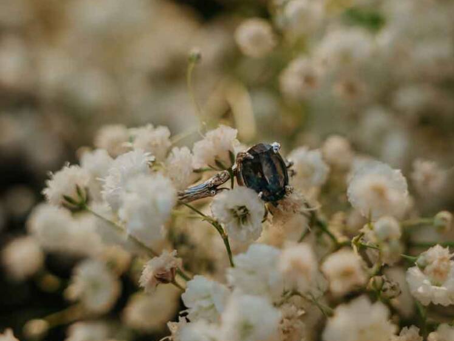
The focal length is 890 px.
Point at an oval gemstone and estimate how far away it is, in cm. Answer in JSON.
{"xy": [265, 172], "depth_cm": 11.0}
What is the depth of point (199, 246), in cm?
13.5
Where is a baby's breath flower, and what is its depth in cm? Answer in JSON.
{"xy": [147, 207], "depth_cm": 10.5}
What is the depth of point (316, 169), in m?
0.125
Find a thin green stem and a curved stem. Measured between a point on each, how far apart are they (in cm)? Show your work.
Thin green stem: pixel (123, 231), depth ~ 12.7 cm
Curved stem: pixel (217, 228), depth ~ 11.2 cm
Difference in the image plane ~ 1.5 cm
Depth difference = 12.7 - 11.2 = 1.5 cm
Distance = sqrt(difference in the image plane**2 + depth difference**2) = sqrt(1.5**2 + 1.5**2) = 2.1 cm
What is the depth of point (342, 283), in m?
0.106
